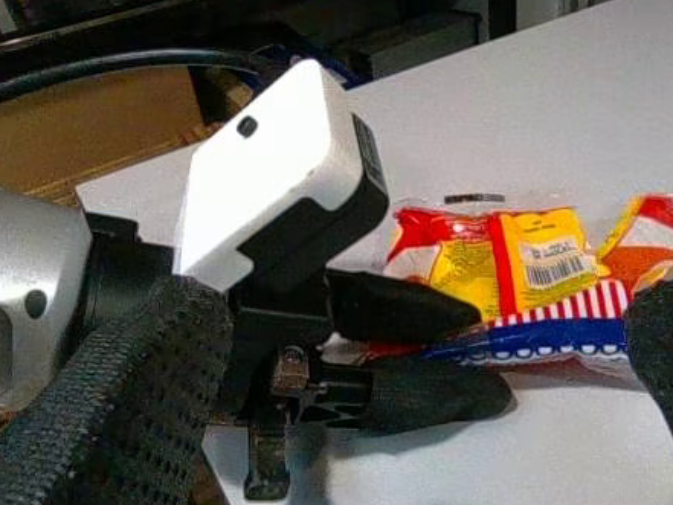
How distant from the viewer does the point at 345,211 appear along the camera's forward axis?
14.7 cm

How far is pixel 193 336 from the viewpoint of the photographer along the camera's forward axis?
8.9 centimetres

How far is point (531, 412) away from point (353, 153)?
4.54 inches

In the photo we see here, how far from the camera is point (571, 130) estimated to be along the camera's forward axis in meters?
0.37

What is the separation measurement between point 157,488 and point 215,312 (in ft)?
0.09

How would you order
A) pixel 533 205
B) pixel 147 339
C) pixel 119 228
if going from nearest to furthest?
1. pixel 147 339
2. pixel 119 228
3. pixel 533 205

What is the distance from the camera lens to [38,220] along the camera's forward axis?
173mm

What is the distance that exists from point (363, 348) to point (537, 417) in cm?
7.0

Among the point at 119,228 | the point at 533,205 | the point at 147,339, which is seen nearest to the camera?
the point at 147,339

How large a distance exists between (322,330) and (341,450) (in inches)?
2.15

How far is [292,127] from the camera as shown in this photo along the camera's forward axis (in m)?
0.15

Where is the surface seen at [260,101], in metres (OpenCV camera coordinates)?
(-0.021, -0.041, 0.171)

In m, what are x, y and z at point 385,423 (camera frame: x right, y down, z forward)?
(0.016, 0.056, 0.202)

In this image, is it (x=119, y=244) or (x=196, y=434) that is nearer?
(x=196, y=434)

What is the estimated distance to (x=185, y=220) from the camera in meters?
0.17

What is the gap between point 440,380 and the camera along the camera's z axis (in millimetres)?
205

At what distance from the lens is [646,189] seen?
0.951ft

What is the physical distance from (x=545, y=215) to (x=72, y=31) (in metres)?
0.83

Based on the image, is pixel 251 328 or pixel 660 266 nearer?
pixel 251 328

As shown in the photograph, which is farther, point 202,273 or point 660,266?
point 660,266

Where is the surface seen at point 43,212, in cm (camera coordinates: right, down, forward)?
(-8.0, -1.1, 17.6)

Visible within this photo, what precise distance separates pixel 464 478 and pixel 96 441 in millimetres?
150

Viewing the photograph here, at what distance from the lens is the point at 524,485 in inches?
7.22
